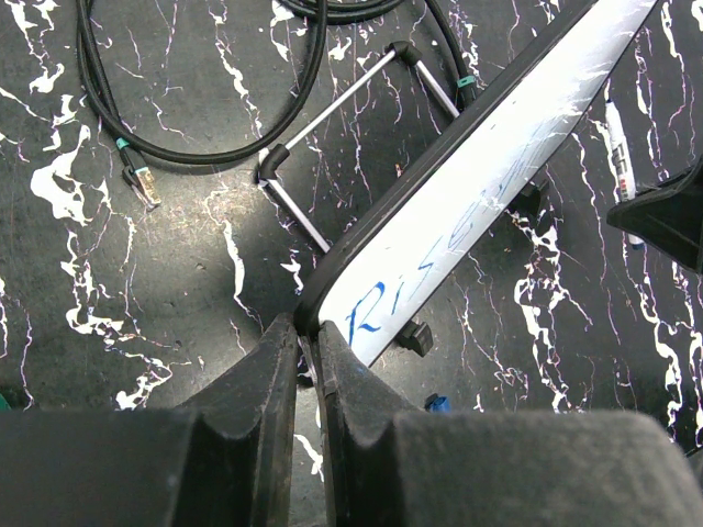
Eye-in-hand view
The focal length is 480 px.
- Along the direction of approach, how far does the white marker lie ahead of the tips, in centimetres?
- I'd say 27.7 centimeters.
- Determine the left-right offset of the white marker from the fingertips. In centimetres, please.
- 27.4 centimeters to the right to line up with the white marker.
